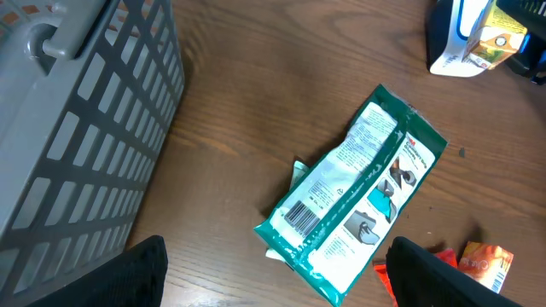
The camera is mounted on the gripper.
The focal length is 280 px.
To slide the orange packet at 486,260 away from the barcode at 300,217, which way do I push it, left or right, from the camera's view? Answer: right
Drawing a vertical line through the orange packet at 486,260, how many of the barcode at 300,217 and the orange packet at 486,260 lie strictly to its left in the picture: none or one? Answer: one
